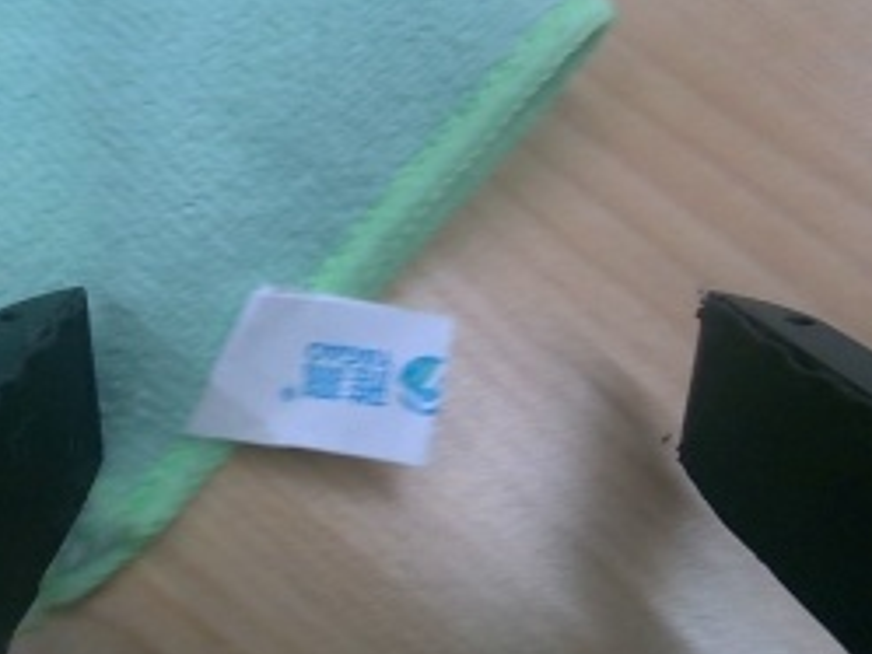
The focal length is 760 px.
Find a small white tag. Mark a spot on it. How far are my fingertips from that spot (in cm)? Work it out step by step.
Where the fingertips would meet: pixel (384, 334), depth ≈ 11.2 cm
Small white tag: pixel (327, 372), depth ≈ 10.7 cm
Ahead = object depth - fingertip depth = 10.7 - 11.2 = -0.5 cm
Right of the fingertips ≈ -0.8 cm
Down from the fingertips ≈ 0.5 cm
Total distance = sqrt(ahead^2 + right^2 + down^2) = sqrt((-0.5)^2 + (-0.8)^2 + 0.5^2) = 1.1 cm
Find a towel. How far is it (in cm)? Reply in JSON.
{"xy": [152, 89], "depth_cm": 12.3}
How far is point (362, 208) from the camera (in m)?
0.115
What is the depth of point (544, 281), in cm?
11.8
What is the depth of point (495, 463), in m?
0.107
